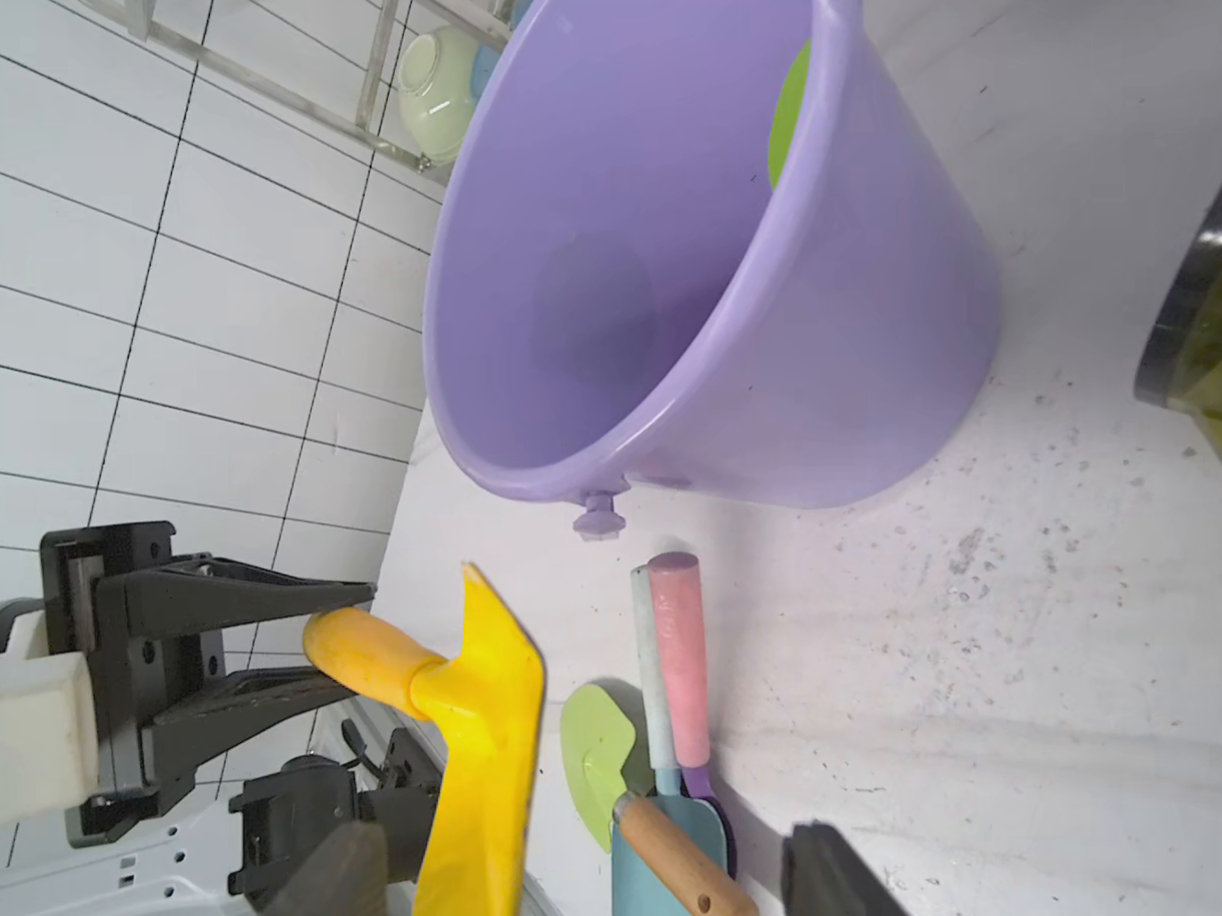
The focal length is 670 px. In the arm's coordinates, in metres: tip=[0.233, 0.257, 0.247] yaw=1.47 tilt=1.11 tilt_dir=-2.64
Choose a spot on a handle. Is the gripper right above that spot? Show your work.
Handle: at (721, 907)
Going straight down, the gripper lands at: (1083, 803)
Gap right in the picture ≈ -0.133 m
Gap up in the picture ≈ -0.044 m
Picture right, in the arm's axes = (cos(yaw), sin(yaw)) = (cos(1.47), sin(1.47)) = (0.101, 0.995)
Picture up, in the arm's axes = (-sin(yaw), cos(yaw)) = (-0.995, 0.101)
Move = gap right · picture right + gap up · picture up = -0.133 · (0.101, 0.995) + (-0.044) · (-0.995, 0.101) = (0.030, -0.137) m
New position = tip + move = (0.233, 0.257) + (0.030, -0.137) = (0.263, 0.120) m
Distance to move = √(0.030² + (-0.137)²) = 0.140 m
Lined up (within 0.02 m)? 0.140 ≥ 0.02, so no
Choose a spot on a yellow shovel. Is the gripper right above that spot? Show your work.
Yellow shovel: at (368, 653)
Going straight down, the gripper lands at: (1083, 803)
Gap right in the picture ≈ -0.125 m
Gap up in the picture ≈ 0.041 m
Picture right, in the arm's axes = (cos(yaw), sin(yaw)) = (cos(1.47), sin(1.47)) = (0.101, 0.995)
Picture up, in the arm's axes = (-sin(yaw), cos(yaw)) = (-0.995, 0.101)
Move = gap right · picture right + gap up · picture up = -0.125 · (0.101, 0.995) + 0.041 · (-0.995, 0.101) = (-0.053, -0.120) m
New position = tip + move = (0.233, 0.257) + (-0.053, -0.120) = (0.180, 0.137) m
Distance to move = √((-0.053)² + (-0.120)²) = 0.131 m
Lined up (within 0.02 m)? 0.131 ≥ 0.02, so no
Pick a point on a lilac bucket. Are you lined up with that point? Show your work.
Lilac bucket: at (614, 229)
Going straight down, the gripper lands at: (1083, 803)
Gap right in the picture ≈ -0.123 m
Gap up in the picture ≈ 0.252 m
Picture right, in the arm's axes = (cos(yaw), sin(yaw)) = (cos(1.47), sin(1.47)) = (0.101, 0.995)
Picture up, in the arm's axes = (-sin(yaw), cos(yaw)) = (-0.995, 0.101)
Move = gap right · picture right + gap up · picture up = -0.123 · (0.101, 0.995) + 0.252 · (-0.995, 0.101) = (-0.263, -0.097) m
New position = tip + move = (0.233, 0.257) + (-0.263, -0.097) = (-0.030, 0.160) m
Distance to move = √((-0.263)² + (-0.097)²) = 0.280 m
Lined up (within 0.02 m)? 0.280 ≥ 0.02, so no
